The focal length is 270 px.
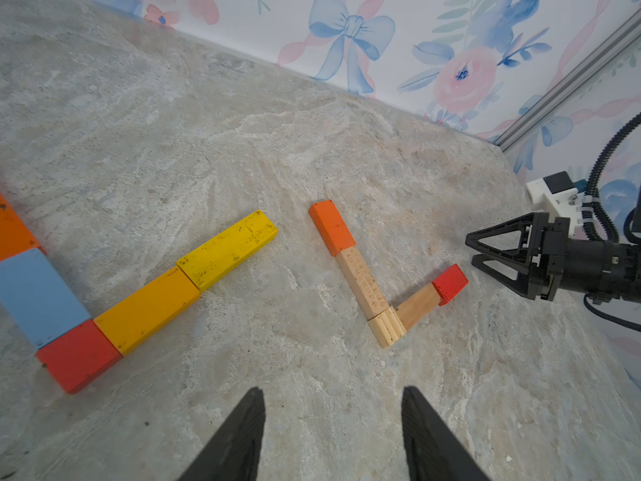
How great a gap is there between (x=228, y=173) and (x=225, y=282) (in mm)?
118

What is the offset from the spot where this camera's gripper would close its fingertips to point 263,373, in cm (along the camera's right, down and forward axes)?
(-5.2, 5.1, 12.9)

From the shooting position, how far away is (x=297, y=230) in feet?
0.990

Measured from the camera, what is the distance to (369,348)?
0.892ft

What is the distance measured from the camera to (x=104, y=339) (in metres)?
0.184

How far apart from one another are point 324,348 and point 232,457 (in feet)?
0.637

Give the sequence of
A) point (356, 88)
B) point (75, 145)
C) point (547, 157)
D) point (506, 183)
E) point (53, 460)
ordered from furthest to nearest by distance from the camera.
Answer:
point (547, 157)
point (506, 183)
point (356, 88)
point (75, 145)
point (53, 460)

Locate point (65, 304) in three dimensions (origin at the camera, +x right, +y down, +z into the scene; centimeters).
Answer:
(-16.5, 3.9, 18.4)

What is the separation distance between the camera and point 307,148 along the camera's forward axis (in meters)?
0.369

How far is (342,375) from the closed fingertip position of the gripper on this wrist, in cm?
16.8

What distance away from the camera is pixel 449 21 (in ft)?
1.460

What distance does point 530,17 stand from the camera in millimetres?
458

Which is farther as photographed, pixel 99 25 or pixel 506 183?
pixel 506 183

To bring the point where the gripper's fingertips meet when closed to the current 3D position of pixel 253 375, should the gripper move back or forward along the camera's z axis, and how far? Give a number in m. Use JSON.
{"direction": "forward", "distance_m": 0.126}

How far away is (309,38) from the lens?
433mm

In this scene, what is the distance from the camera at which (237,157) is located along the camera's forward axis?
0.314 meters

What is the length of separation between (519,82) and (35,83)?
0.772 meters

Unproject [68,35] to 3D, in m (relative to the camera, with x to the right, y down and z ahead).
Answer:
(-0.262, -0.201, 0.300)

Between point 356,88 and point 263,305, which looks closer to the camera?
point 263,305

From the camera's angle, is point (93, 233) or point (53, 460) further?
point (93, 233)

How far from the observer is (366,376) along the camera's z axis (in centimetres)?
25.7

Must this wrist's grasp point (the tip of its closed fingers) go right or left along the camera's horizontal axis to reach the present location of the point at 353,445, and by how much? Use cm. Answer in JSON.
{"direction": "right", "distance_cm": 2.3}

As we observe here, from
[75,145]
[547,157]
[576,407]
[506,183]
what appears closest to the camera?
[75,145]

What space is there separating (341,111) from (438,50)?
0.731 ft

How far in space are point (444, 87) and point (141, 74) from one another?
1.716 ft

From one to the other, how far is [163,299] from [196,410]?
0.260ft

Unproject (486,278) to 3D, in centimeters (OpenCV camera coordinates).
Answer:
(25.6, 5.6, 40.0)
